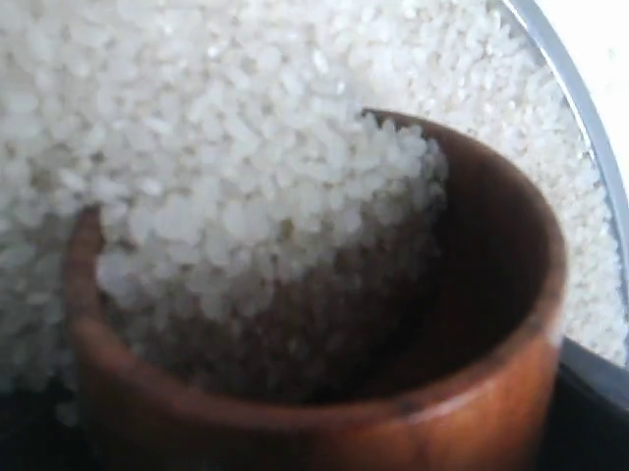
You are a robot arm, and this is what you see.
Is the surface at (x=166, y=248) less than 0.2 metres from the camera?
Yes.
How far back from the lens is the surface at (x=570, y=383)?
7.5 centimetres.
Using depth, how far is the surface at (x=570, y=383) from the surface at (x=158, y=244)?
6.8 centimetres.
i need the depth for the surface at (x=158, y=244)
8.0 centimetres.
